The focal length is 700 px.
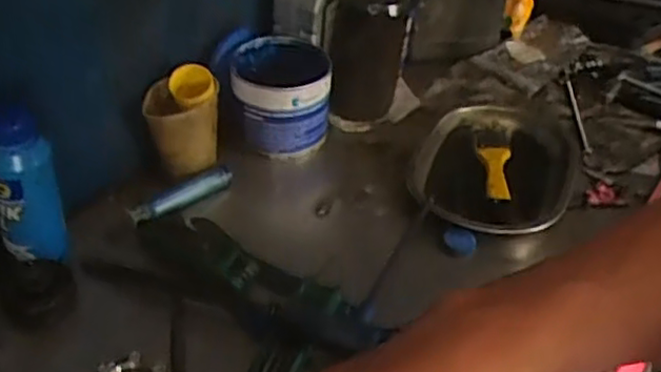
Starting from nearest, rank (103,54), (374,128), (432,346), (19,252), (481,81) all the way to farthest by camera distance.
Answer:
(432,346) < (19,252) < (103,54) < (374,128) < (481,81)

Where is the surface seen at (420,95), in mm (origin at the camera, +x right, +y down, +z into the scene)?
(111, -112, 864)

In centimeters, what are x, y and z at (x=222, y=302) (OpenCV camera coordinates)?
(-8.7, 9.4, 56.7)

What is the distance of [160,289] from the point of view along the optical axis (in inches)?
22.83

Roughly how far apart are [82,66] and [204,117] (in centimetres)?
11.3

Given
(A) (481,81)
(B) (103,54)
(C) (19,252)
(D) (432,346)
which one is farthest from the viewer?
(A) (481,81)

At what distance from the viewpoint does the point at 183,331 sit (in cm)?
56.6

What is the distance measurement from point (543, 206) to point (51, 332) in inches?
18.34

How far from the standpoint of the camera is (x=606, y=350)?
0.31 m

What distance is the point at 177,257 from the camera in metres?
0.60

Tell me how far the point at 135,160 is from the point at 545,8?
61.0 cm

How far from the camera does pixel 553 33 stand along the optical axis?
3.119ft

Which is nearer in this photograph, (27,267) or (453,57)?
(27,267)

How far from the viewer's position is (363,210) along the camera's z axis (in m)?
0.68

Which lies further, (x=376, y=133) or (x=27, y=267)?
(x=376, y=133)

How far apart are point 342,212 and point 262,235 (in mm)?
86

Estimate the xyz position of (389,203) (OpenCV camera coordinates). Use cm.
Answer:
(5.8, 1.7, 68.4)

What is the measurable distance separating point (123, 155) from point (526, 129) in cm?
43.8

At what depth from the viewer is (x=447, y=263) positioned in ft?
2.06

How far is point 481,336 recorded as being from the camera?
29.2 cm

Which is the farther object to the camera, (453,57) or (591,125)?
(453,57)

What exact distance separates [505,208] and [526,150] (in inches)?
4.07

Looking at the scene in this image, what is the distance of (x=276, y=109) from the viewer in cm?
68.7
